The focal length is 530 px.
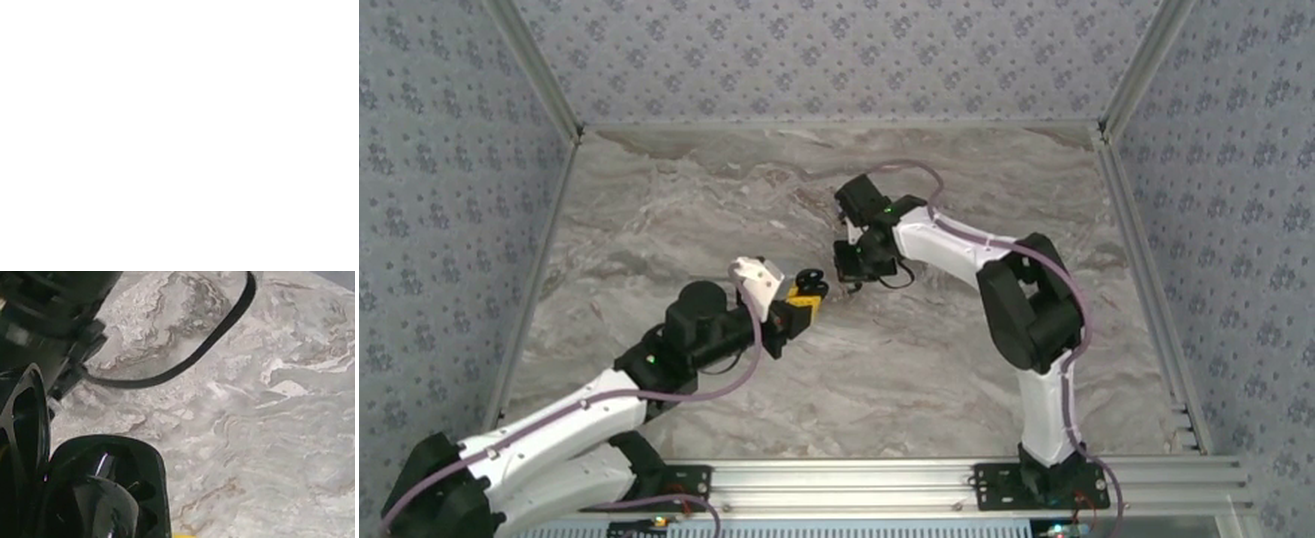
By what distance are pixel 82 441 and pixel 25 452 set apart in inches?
0.54

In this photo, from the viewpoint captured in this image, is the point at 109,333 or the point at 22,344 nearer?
the point at 22,344

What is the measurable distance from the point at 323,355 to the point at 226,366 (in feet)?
0.364

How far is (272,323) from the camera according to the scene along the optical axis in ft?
1.814

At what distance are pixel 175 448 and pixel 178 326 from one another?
151 mm

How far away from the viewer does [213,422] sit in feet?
1.393

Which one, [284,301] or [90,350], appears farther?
[284,301]

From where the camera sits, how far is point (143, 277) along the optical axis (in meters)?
0.552

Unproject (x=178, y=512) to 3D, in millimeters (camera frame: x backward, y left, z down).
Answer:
(-355, 1, 70)

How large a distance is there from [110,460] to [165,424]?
312 millimetres

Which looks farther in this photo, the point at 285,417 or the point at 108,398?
the point at 285,417

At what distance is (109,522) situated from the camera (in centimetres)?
6.8

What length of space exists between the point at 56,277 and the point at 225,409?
277 mm

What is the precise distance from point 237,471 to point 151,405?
82 mm

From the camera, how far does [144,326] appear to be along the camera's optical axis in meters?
0.488

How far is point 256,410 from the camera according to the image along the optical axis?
0.450m

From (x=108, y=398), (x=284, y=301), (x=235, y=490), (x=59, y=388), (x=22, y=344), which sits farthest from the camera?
(x=284, y=301)

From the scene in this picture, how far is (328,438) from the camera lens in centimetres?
44.9

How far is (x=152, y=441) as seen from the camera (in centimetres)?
39.2

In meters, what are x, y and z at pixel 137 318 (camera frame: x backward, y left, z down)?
(-0.494, 0.038, -0.080)

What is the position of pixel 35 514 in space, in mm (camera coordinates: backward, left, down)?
(-78, 21, 16)

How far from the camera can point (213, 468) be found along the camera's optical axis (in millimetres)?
391

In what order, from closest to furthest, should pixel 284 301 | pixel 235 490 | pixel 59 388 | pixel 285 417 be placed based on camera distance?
pixel 59 388 → pixel 235 490 → pixel 285 417 → pixel 284 301
